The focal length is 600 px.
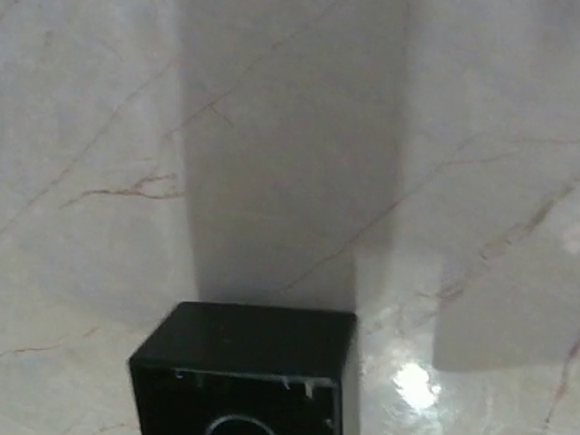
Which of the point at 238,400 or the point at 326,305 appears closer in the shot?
the point at 238,400

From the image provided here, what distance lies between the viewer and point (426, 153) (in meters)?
0.09

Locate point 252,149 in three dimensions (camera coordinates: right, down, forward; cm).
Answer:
(-0.6, -1.1, 9.7)

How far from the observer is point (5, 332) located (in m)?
0.12

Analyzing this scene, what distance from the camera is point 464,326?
103mm

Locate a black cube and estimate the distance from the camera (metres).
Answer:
(250, 417), 0.083 metres

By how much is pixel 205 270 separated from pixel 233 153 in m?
0.02

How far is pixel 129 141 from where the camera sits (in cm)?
10.0

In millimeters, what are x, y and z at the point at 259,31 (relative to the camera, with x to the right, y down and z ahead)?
(-5, -28, 91)

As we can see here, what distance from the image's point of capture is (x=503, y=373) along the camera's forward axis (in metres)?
0.10

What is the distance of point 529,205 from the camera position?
0.09 m

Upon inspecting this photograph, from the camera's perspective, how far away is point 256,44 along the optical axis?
9.2 centimetres

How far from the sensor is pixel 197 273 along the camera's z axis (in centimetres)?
10.6

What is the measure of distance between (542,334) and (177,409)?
0.206 feet

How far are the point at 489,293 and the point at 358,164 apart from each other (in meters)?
0.03

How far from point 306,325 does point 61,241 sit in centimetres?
4.7
